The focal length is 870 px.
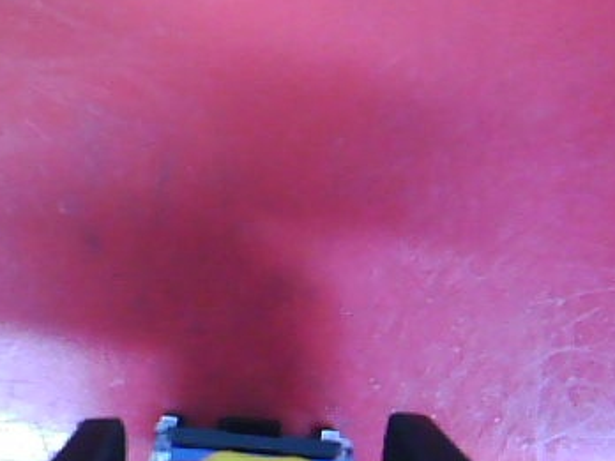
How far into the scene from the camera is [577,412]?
155mm

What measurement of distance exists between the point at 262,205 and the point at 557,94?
0.169 ft

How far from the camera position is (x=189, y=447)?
12.6 centimetres

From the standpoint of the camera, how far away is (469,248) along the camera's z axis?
0.150 metres

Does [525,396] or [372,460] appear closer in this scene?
[372,460]

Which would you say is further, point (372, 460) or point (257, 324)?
point (257, 324)

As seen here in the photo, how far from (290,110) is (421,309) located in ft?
0.133

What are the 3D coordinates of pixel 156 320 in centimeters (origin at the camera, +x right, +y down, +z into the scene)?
(-2.6, 1.5, 14.7)

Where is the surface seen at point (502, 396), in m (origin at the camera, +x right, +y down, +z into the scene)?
(0.034, 0.029, 0.154)

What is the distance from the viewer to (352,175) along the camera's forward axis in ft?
0.481

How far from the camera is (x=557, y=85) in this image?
148mm

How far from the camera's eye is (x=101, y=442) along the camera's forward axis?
0.103 meters

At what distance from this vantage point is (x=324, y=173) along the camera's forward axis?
0.146 meters

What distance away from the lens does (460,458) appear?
10.5cm

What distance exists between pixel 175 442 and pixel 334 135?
56 mm

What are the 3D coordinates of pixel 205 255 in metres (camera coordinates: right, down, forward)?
(-0.017, 0.004, 0.146)

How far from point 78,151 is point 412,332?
0.064m

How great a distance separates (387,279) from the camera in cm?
15.0

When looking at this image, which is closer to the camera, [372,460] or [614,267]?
[372,460]
